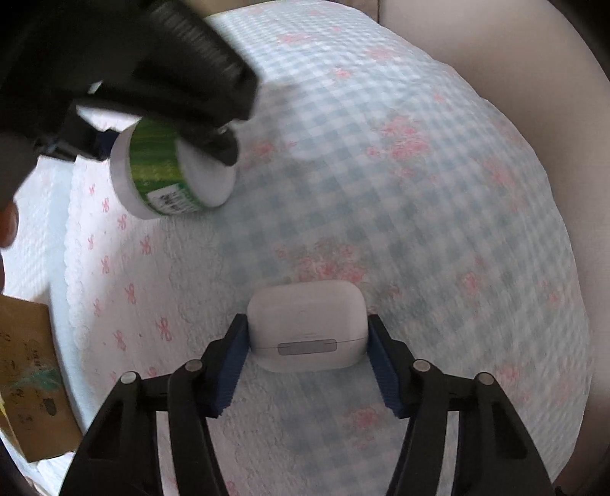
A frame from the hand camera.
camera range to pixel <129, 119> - 0.187 meters
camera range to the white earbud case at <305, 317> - 0.108 meters
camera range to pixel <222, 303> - 0.133 meters
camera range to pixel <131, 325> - 0.132 meters
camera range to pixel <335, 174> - 0.149 meters
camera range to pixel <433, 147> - 0.154 meters
